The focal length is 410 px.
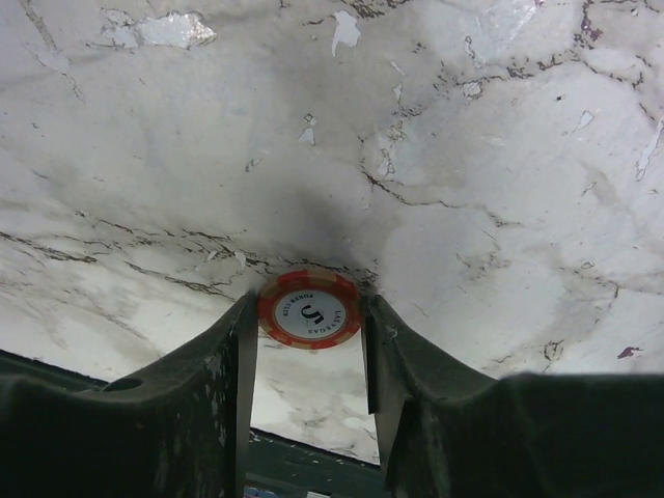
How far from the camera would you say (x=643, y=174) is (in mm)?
119

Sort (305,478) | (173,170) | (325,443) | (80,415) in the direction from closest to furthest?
(80,415) → (173,170) → (325,443) → (305,478)

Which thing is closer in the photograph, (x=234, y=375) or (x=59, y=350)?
(x=234, y=375)

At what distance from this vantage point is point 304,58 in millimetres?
99

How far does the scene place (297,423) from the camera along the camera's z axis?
0.673 feet

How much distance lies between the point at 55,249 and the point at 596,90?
17.0 cm

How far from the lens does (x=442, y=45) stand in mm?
97

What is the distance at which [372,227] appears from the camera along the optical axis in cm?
13.0

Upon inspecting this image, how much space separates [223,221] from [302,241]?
0.026 metres

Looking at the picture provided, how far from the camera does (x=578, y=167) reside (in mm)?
117

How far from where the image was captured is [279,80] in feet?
0.335

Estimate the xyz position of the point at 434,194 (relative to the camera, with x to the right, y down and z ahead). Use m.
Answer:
(0.030, -0.017, 0.123)

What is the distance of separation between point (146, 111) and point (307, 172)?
0.046 m

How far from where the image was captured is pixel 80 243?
0.438ft

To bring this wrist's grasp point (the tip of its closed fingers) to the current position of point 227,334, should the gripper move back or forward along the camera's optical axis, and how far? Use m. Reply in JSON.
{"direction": "back", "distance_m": 0.045}

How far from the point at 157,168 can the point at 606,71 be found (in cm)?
12.2

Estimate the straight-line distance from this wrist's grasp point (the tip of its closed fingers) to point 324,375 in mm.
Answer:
46

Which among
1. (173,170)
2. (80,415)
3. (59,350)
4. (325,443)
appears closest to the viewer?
(80,415)

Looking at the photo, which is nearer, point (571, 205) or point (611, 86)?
point (611, 86)

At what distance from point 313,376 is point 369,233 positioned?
80 millimetres

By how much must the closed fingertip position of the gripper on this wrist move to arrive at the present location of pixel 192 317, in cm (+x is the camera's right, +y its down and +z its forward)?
(-4.9, 0.6, 0.7)

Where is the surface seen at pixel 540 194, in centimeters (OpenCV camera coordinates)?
(6.2, -1.7, 12.3)

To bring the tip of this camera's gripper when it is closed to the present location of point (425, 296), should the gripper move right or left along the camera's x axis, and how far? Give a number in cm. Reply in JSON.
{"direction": "right", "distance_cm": 3.9}

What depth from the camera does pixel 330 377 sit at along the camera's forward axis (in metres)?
0.180

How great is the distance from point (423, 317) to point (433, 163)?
0.214ft

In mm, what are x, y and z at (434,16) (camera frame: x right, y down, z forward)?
(23, -55, 93)

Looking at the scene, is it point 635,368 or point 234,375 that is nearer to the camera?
point 234,375
